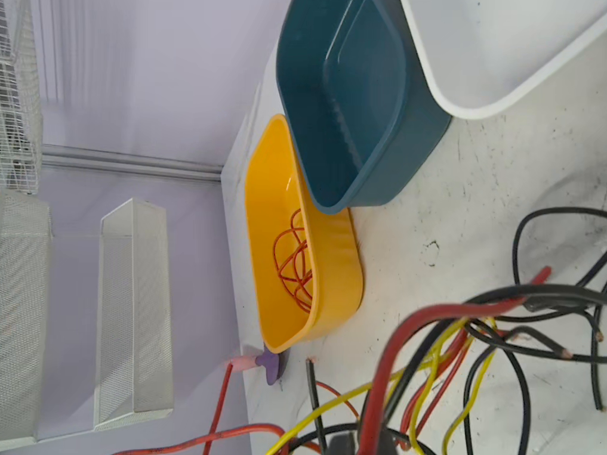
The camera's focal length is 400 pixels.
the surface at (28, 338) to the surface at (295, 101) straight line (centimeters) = 48.0
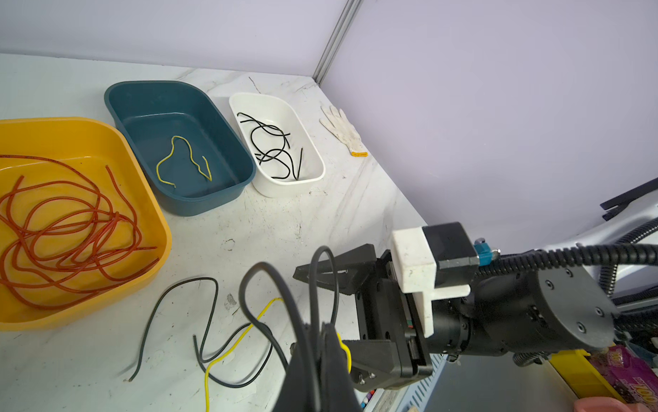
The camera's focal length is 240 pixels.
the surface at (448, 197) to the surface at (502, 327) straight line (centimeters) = 62.1
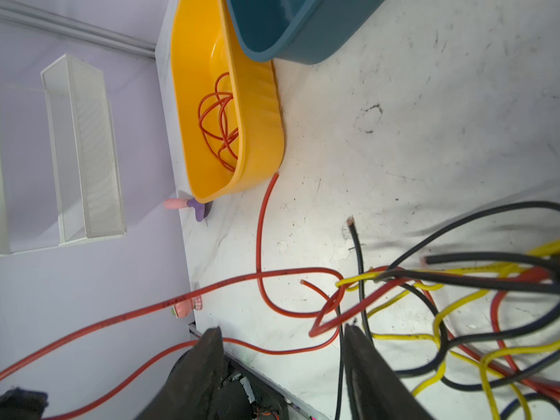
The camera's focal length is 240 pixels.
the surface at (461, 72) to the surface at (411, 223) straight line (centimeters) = 9.3
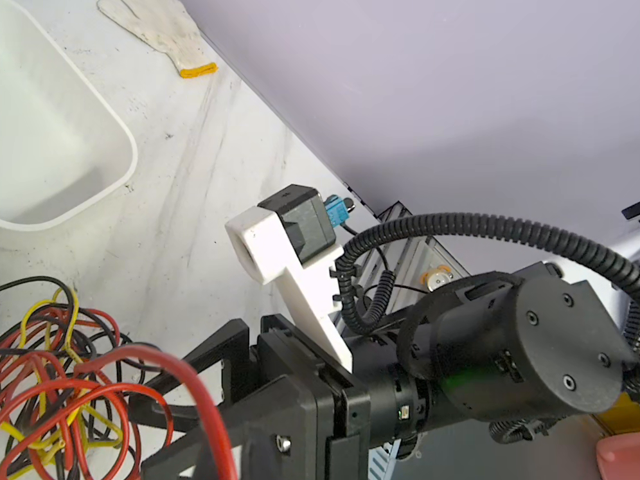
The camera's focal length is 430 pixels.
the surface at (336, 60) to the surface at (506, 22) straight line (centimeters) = 22.4
